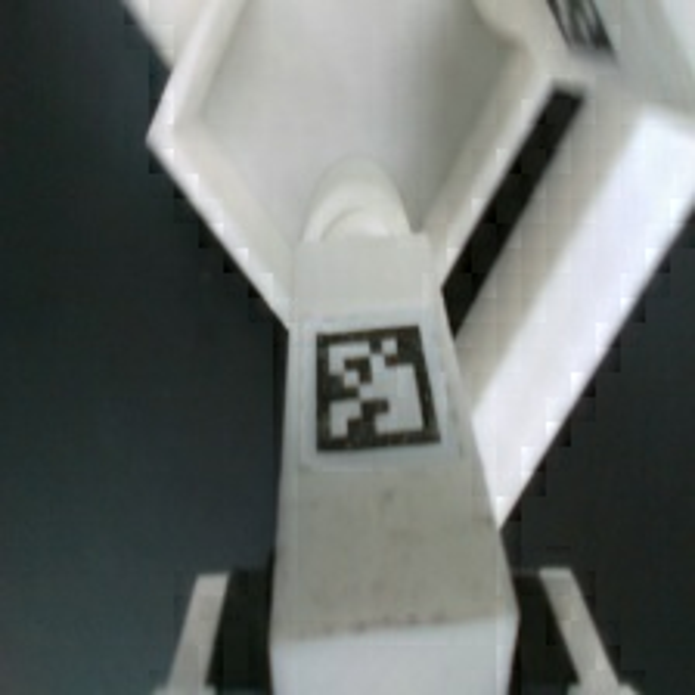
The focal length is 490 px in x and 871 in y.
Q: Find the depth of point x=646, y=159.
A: It's roughly 12.2 cm from the lens.
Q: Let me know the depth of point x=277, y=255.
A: About 14.4 cm.
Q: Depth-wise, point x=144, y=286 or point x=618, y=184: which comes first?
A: It looks like point x=618, y=184 is nearer.
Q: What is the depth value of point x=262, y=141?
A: About 14.8 cm.
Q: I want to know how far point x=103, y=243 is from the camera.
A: About 15.5 cm.
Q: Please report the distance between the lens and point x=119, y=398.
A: Approximately 16.5 cm.
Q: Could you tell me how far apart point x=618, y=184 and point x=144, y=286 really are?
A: ~13.8 cm
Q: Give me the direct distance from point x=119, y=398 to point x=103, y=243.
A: Estimated: 3.0 cm.
